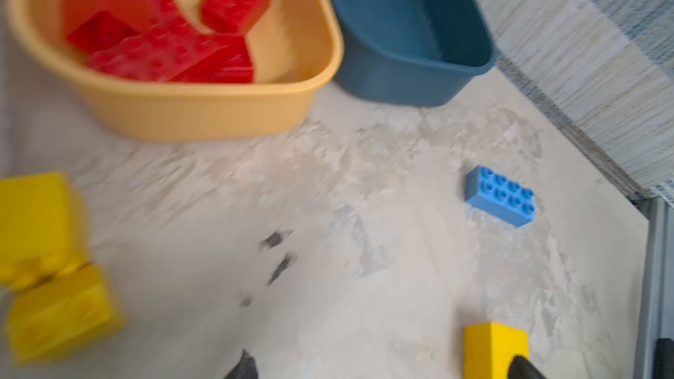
Input: To crop this photo so the blue brick located at [495, 193] stays in but the red lego located at [235, 3] is cut off, which side should I trim from, right or left?
Output: left
Input: If the arm picks up the red lego located at [235, 3] and sets it down on the blue brick located at [495, 193], is its sideways motion in the image leftward?
Output: no
Input: Which side border of the image, left or right, has less space between it and the square yellow brick located at [492, 343]?
Output: right
